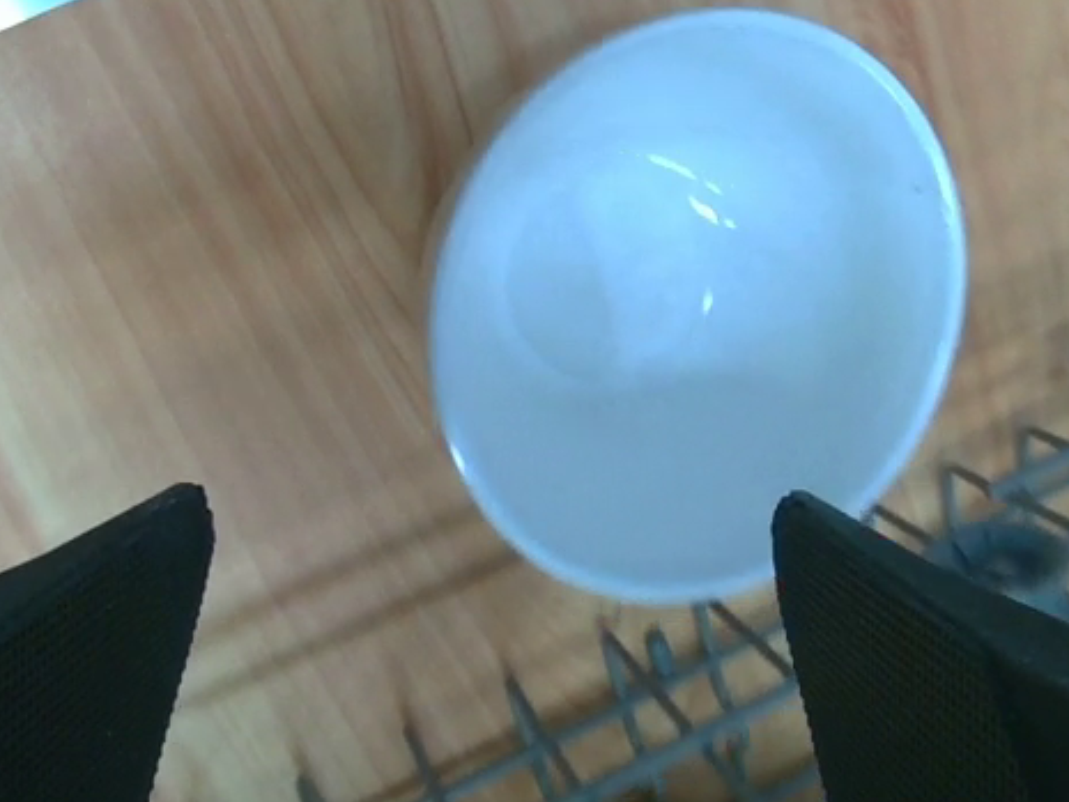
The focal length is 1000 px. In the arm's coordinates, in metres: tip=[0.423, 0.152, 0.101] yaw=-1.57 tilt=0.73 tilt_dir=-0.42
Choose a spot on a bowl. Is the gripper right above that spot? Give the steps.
Bowl: at (700, 253)
Spot straight below the gripper: (357, 380)
Gap right in the image ≈ 0.084 m
Gap up in the image ≈ 0.030 m
Image right, in the arm's axes = (cos(yaw), sin(yaw)) = (cos(-1.57), sin(-1.57)) = (0.001, -1.000)
Image up, in the arm's axes = (-sin(yaw), cos(yaw)) = (1.000, 0.001)
Move = gap right × image right + gap up × image up = 0.084 × (0.001, -1.000) + 0.030 × (1.000, 0.001) = (0.030, -0.084) m
Goal = tip + move = (0.423, 0.152) + (0.030, -0.084) = (0.453, 0.068) m
Length of the move = √(0.030² + (-0.084)²) = 0.089 m
Lined up (within 0.02 m)? 0.089 ≥ 0.02, so no
